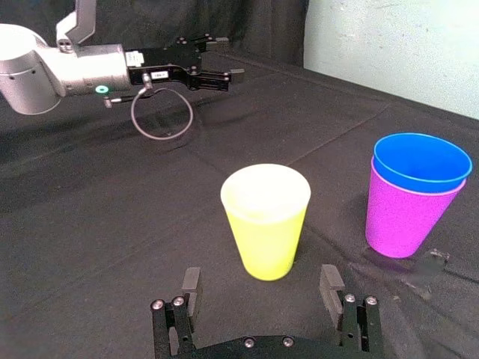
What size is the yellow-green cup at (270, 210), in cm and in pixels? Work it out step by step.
Actual span ≈ 9.0 cm
Edges: (255, 165), (291, 268)
Span in the image = √((291 − 255)² + (268 − 165)²) = 109 px
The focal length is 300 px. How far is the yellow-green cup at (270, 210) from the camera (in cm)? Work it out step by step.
Depth = focal length × actual span ÷ span in the image = 300 × 9.0 ÷ 109 = 24.8 cm
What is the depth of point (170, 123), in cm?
48.5
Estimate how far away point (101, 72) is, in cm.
35.7
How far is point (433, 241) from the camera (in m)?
0.264
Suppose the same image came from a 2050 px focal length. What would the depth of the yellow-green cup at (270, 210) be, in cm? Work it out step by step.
Depth = focal length × actual span ÷ span in the image = 2050 × 9.0 ÷ 109 = 169.3 cm
